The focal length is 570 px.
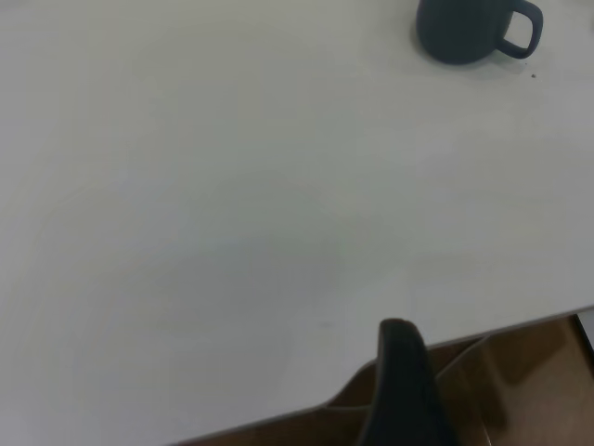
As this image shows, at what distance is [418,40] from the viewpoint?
608mm

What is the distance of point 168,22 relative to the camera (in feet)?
2.036

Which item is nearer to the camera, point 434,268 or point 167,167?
point 434,268

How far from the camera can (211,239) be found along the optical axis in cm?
50.6

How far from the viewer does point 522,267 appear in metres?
0.495

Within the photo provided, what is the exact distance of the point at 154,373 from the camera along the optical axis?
0.455m

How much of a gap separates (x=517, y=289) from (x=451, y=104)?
19.9 cm

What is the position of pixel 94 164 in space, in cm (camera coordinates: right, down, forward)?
(-19.7, -6.1, 54.0)

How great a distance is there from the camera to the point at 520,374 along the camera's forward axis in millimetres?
1302

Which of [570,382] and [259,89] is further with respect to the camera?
[570,382]

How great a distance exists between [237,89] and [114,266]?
0.710ft

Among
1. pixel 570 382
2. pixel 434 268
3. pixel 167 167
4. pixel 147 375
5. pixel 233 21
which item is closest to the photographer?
pixel 147 375

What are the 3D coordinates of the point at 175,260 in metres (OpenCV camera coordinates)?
(-0.111, 0.027, 0.497)

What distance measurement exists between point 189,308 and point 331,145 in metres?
0.205

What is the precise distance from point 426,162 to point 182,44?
0.286m

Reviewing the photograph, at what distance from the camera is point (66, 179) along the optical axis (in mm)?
533

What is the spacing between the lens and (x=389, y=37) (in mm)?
611

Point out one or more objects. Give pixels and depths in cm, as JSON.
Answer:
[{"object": "grey cup", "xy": [463, 32], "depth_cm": 55.2}]
